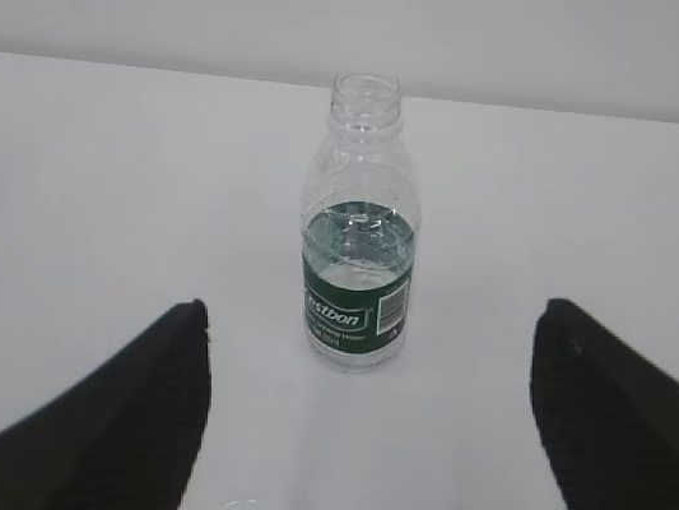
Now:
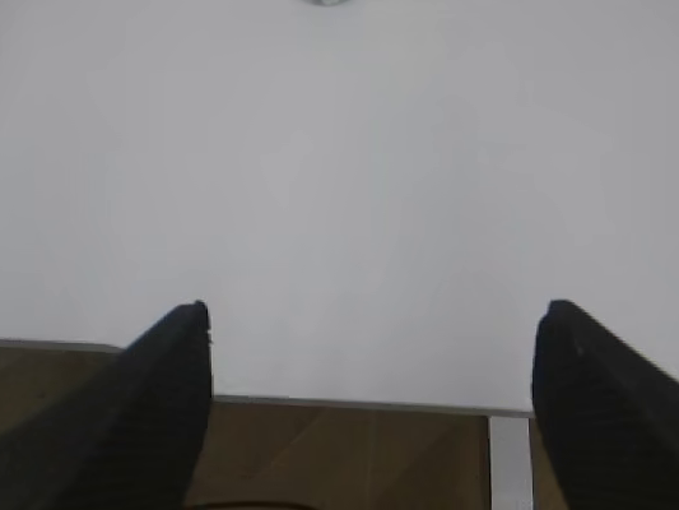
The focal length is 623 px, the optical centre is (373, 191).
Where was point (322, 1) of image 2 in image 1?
[348, 371]
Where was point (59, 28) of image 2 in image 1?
out of view
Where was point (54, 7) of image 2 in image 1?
out of view
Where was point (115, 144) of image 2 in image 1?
out of view
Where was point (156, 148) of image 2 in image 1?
out of view
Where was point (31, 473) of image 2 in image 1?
on the gripper
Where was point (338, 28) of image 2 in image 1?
[365, 419]
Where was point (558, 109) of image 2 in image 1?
out of view
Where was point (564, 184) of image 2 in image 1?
out of view
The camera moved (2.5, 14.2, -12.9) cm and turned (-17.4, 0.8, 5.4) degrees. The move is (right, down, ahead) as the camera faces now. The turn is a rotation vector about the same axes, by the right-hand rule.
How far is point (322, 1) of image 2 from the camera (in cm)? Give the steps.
Match in image 1: (348, 371)
Lens distortion: small
With the camera's turn undone = (348, 371) rotated by (17.4, -0.8, -5.4) degrees = (348, 179)
Parallax in y = 179 − 1 = 178 px
Pixels from centre = 179 − 191 = -12 px
Depth = (focal length × move down − pixels from centre × move ahead) / parallax = (623 × 14.2 − (-12) × (-12.9)) / 178 = (8846.6 − 154.8) / 178 = 8691.8 / 178 = 48.8 cm
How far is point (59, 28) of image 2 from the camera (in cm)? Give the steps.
Match in image 1: out of view, so can't triangulate
Estimated depth ≈ 48.6 cm
